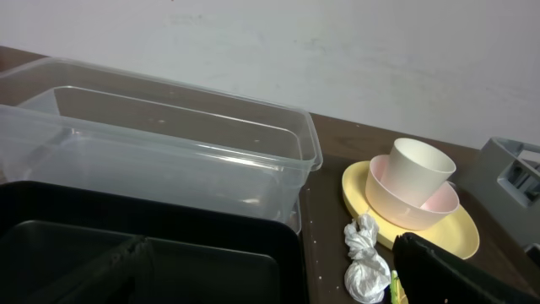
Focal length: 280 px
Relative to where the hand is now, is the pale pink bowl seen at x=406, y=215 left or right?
right
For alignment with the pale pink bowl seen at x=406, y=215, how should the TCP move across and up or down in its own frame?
right: 164mm, then down: 144mm
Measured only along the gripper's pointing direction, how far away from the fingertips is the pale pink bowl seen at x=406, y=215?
196mm
